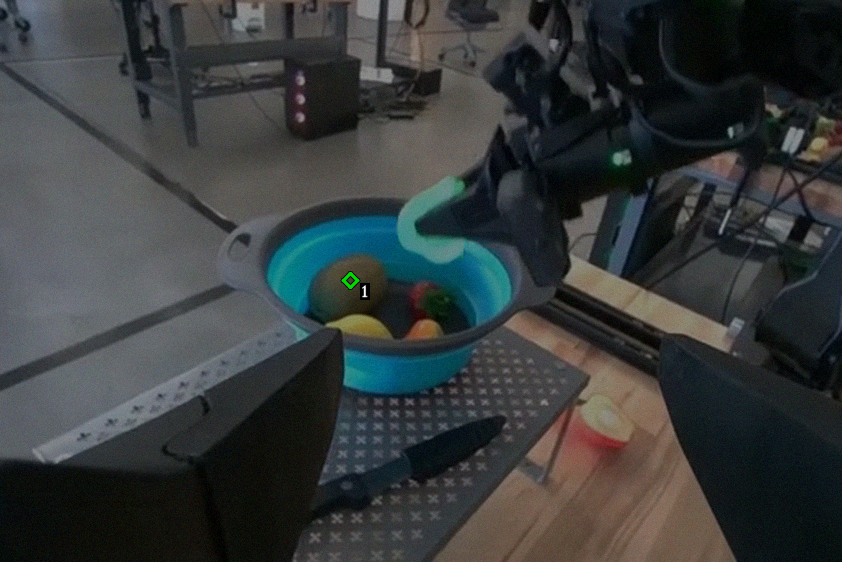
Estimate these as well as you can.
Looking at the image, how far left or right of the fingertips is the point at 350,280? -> left by 4 inches
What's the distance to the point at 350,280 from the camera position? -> 16 inches
